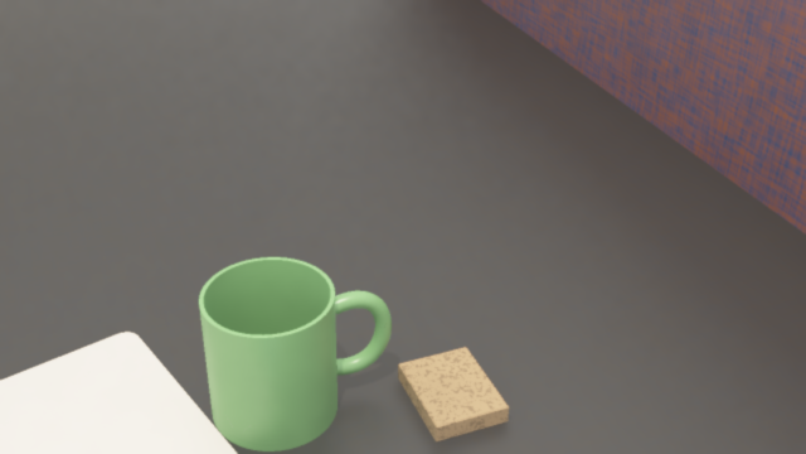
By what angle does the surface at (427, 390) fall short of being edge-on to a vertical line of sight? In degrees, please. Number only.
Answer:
90
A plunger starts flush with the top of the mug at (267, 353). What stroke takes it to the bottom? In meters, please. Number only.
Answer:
0.08
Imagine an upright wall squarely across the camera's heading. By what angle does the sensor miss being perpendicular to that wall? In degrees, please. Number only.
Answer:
58
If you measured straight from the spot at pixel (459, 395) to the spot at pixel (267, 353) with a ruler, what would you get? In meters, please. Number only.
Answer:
0.13
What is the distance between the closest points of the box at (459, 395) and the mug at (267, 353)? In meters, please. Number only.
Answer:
0.02
